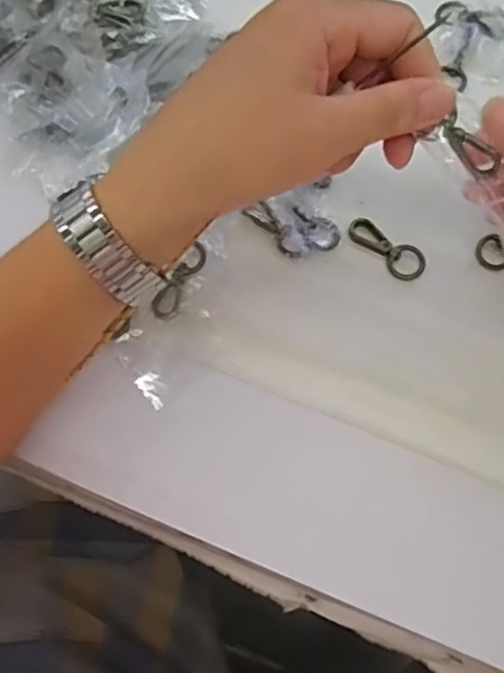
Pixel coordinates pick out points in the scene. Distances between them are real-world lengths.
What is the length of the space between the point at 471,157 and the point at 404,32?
0.067 m

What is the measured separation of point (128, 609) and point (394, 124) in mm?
383

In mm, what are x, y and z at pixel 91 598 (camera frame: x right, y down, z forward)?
(-111, 183, 470)

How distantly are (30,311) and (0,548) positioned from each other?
25.2 cm

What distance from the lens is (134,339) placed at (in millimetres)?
371

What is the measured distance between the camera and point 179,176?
0.282m

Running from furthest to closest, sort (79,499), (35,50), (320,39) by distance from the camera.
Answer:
1. (35,50)
2. (79,499)
3. (320,39)

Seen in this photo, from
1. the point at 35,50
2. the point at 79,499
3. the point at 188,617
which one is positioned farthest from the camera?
the point at 188,617

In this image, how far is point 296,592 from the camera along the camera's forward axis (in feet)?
1.273

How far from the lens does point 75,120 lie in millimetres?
395

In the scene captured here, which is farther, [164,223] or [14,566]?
[14,566]

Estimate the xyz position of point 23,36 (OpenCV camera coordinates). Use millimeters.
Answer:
(-152, -200, 447)

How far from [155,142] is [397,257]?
0.170 m

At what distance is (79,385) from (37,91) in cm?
19.0

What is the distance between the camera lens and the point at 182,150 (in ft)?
0.910

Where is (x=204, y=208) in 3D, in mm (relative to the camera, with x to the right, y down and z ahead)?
(-21, -57, 293)

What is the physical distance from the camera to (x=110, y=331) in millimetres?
364

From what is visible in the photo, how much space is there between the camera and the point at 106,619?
18.46 inches

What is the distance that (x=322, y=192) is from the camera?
0.401 metres

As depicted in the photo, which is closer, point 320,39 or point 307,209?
point 320,39

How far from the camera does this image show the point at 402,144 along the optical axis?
12.17 inches

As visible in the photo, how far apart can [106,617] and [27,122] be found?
33.4 cm

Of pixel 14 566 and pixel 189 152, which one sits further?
pixel 14 566
